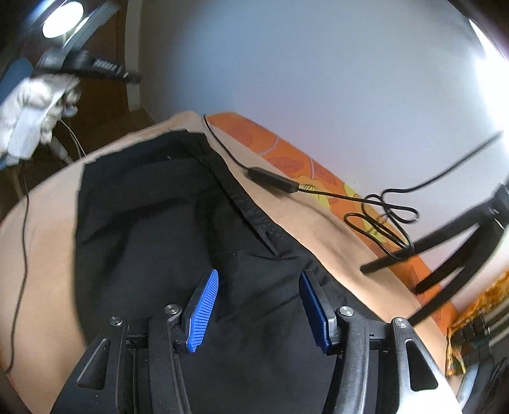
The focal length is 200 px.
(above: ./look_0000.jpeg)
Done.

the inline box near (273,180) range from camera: 9.3 inches
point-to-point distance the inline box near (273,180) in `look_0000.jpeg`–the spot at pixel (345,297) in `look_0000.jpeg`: 6.1 inches
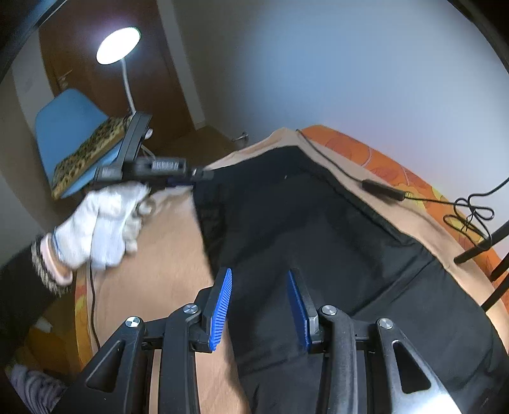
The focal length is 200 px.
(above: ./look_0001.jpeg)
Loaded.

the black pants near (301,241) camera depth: 8.4 inches
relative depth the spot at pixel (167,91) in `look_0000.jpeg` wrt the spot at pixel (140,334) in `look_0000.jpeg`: 24.4 inches
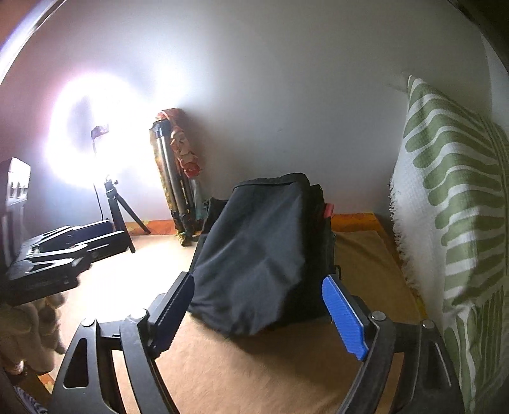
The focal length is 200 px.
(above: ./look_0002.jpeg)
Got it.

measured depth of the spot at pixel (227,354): 9.9 inches
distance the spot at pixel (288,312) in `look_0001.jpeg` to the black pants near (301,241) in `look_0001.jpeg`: 3.2 inches
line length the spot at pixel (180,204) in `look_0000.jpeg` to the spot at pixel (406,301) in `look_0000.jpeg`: 11.3 inches
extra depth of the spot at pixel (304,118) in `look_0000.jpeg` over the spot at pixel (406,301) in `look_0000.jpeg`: 5.1 inches
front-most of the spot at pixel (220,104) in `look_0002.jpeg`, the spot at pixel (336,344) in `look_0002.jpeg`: the spot at pixel (336,344) in `look_0002.jpeg`
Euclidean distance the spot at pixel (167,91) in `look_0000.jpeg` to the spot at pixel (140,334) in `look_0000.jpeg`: 36.9 inches
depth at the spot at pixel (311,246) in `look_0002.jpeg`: 8.3 inches
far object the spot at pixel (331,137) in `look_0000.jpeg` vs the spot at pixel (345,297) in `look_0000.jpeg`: the spot at pixel (331,137) in `look_0000.jpeg`
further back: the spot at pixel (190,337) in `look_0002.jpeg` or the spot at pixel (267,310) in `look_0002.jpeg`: the spot at pixel (190,337) in `look_0002.jpeg`
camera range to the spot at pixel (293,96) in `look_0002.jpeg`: 14.5 inches
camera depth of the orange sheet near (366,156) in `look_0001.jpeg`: 13.0 inches
